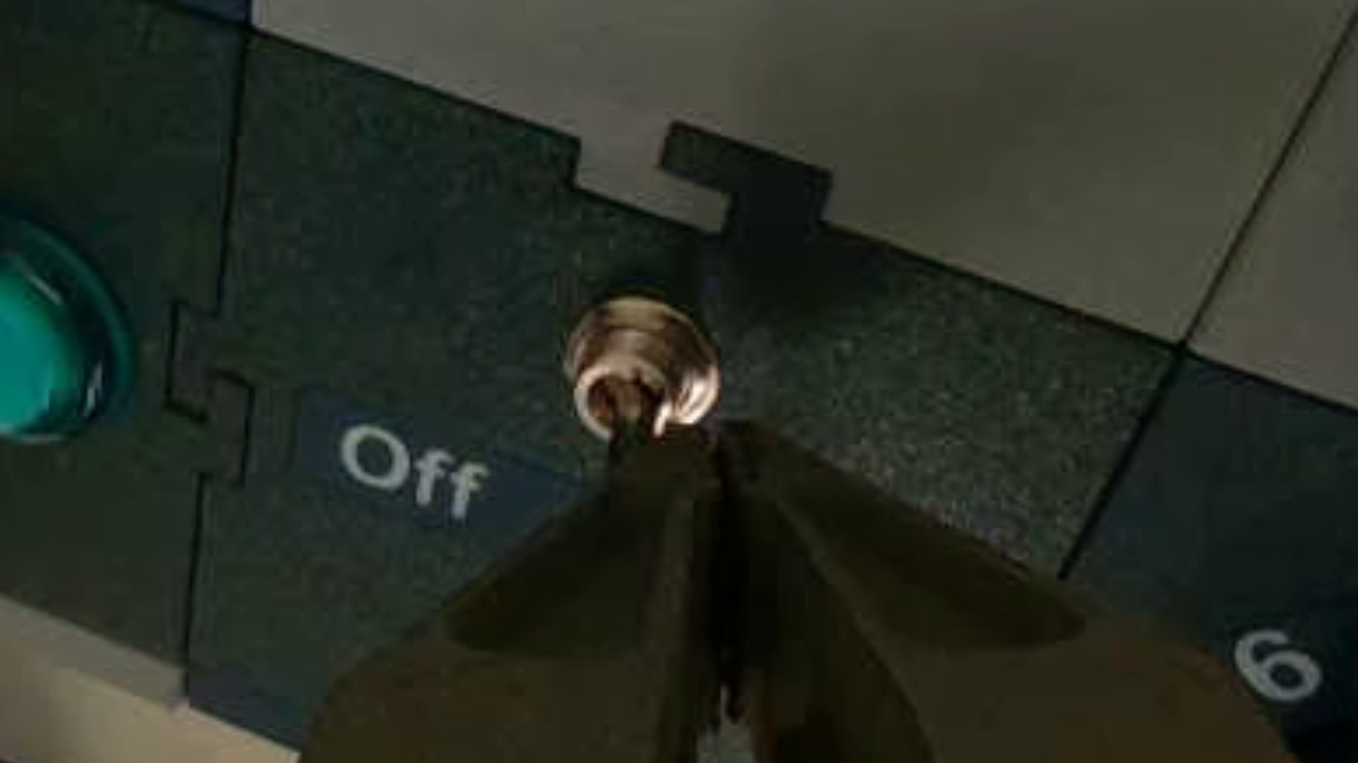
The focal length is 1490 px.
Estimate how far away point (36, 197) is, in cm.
17.4
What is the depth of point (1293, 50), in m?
0.128
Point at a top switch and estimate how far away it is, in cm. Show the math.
Position in the image: (642, 376)
Edge pixels: (565, 371), (718, 360)
Span in pixels = √((718 - 565)² + (371 - 360)²) = 153 px
Physical span ≈ 1.6 cm
Depth = focal length · physical span / span in pixels = 1490 · 1.6 / 153 = 15.6 cm
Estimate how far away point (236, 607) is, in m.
0.198
